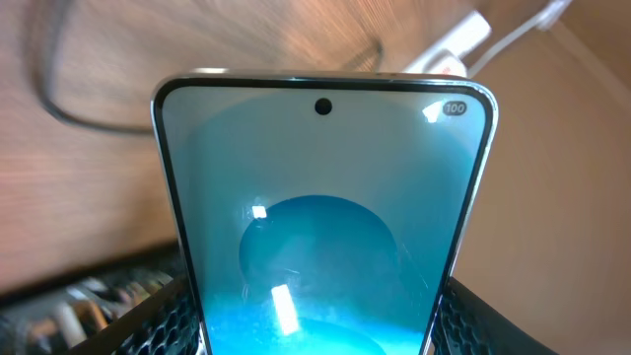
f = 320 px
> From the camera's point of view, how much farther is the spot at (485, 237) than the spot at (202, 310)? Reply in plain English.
My estimate is 703 mm.
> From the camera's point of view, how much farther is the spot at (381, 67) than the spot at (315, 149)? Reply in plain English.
My estimate is 316 mm.
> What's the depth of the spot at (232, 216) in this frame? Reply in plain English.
Close to 78 mm.
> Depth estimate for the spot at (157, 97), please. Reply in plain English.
Roughly 66 mm from the viewpoint.
